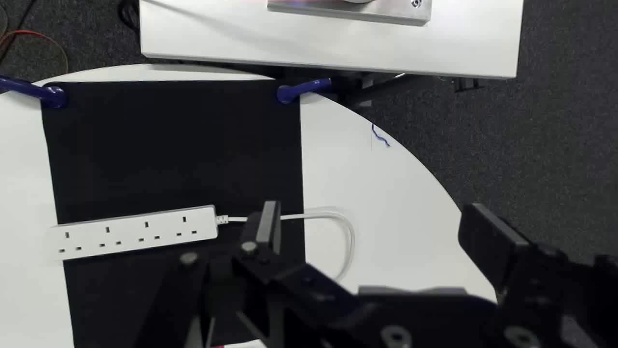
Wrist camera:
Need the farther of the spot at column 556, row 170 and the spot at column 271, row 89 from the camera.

The farther one is the spot at column 556, row 170.

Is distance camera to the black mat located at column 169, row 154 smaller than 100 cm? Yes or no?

yes

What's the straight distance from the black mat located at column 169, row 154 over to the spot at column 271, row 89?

I'd say 18.8 cm.

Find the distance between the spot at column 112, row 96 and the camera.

I'd estimate 48.5 cm.

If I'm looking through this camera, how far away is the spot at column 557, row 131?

It's about 157.9 cm away.

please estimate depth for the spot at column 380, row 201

About 58.1 cm from the camera.

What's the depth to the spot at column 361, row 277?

About 58.9 cm from the camera.

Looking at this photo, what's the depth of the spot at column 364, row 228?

58.1 cm, roughly.

